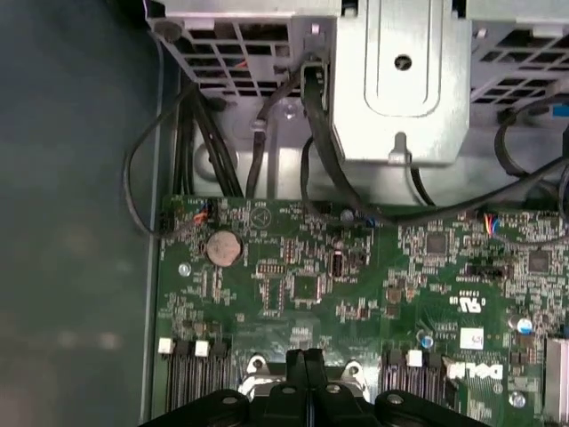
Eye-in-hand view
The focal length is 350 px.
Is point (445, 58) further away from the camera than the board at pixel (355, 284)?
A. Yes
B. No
B
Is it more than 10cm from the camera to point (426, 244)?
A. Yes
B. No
A
